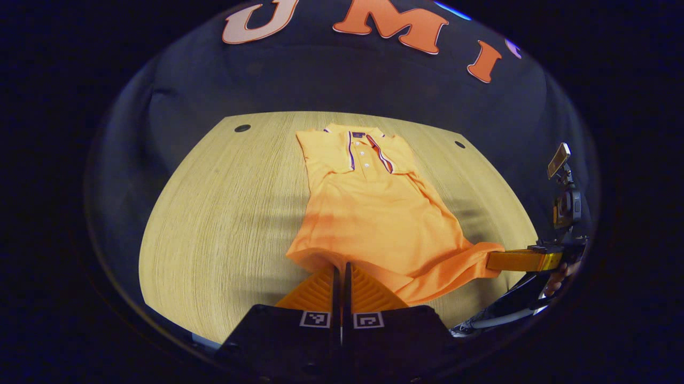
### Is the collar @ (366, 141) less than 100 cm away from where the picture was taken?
yes

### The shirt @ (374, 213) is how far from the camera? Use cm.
29.1 cm

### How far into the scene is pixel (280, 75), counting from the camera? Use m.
0.410 m

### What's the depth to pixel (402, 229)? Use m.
0.272 m

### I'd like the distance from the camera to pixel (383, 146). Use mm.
437 mm

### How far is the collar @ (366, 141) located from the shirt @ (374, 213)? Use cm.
26.2 cm

